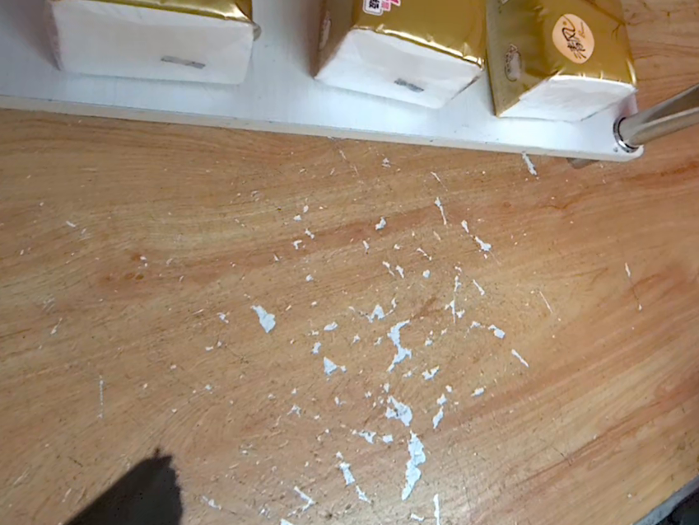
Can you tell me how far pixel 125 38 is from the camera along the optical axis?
10.27 inches

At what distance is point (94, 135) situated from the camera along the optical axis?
1.174ft

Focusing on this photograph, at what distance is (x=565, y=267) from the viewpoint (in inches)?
18.55

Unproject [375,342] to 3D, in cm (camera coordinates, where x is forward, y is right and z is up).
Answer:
(40.3, 2.2, -5.0)

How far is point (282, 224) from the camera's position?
39.0 centimetres

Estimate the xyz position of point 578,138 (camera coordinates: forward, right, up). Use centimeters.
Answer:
(41.1, 18.3, 9.2)

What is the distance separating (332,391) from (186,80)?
204mm

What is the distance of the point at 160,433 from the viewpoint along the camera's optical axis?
1.159 feet

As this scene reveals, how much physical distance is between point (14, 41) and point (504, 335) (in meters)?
0.36

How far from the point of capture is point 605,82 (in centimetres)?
33.1

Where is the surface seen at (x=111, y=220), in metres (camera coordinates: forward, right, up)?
(0.356, -0.137, 0.026)

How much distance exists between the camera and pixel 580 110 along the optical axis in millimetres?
380

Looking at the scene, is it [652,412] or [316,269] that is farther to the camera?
[652,412]

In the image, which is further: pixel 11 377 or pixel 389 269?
pixel 389 269

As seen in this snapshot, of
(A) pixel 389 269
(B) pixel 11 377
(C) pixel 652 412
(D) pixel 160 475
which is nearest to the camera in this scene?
(D) pixel 160 475

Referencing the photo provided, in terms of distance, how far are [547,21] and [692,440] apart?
0.40 metres

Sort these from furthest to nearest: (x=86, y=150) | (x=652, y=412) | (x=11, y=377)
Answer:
1. (x=652, y=412)
2. (x=86, y=150)
3. (x=11, y=377)

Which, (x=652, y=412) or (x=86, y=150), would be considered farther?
(x=652, y=412)

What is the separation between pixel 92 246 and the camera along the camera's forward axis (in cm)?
35.2

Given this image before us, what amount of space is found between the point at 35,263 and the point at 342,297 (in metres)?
0.18

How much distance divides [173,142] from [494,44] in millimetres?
225

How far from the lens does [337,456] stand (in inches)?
15.17

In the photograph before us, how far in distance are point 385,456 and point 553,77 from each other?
26.0 centimetres
